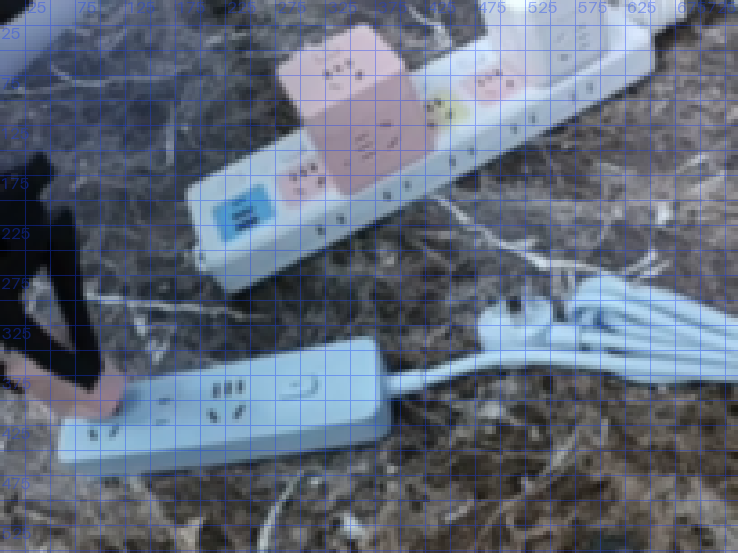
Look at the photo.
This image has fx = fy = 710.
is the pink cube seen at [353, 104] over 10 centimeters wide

No

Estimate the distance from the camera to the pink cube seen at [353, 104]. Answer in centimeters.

About 35.0 centimeters

